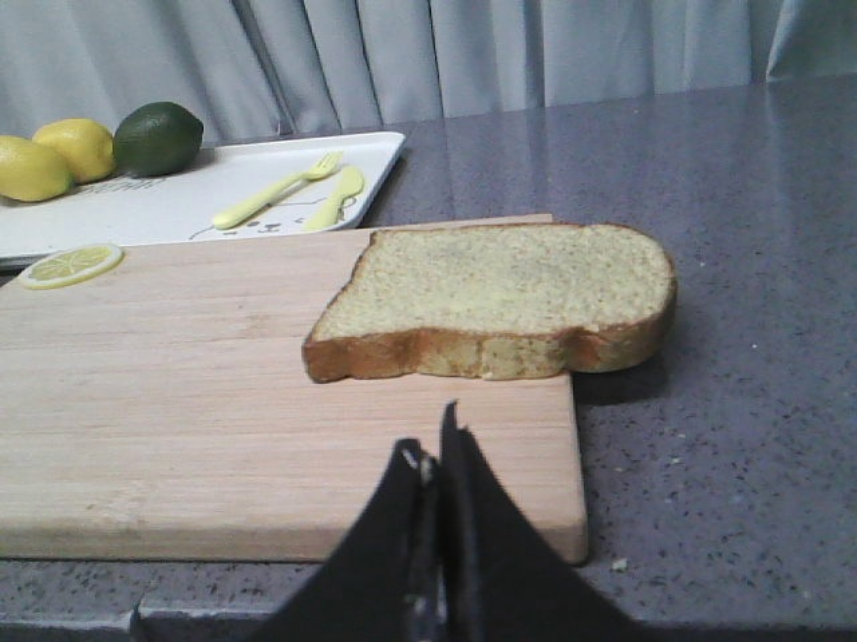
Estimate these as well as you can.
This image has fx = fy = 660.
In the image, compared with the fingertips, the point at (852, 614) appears lower.
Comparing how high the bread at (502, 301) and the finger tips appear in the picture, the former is higher.
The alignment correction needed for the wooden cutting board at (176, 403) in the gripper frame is 10.2cm left and 5.7cm down.
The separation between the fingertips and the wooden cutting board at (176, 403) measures 17.6cm.
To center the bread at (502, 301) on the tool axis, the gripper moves 2.8cm right and 2.2cm down.
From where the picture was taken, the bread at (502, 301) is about 26.9cm away.
